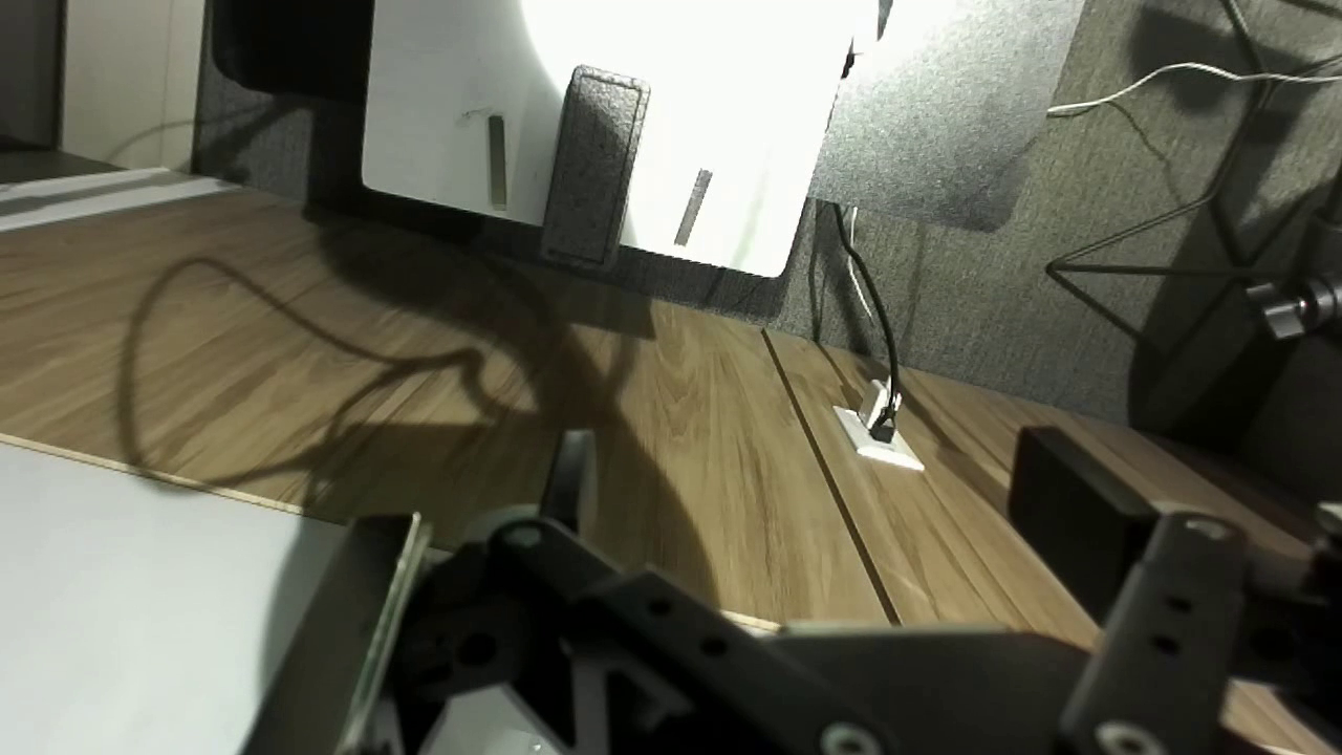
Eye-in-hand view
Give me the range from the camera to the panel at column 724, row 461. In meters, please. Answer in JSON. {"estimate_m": 0.752}
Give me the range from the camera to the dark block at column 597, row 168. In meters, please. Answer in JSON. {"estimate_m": 0.480}
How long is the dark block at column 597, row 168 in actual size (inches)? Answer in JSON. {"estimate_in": 4.8}
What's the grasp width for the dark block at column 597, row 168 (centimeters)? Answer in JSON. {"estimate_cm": 4.9}
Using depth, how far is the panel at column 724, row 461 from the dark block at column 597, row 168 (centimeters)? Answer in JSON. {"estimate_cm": 35.9}
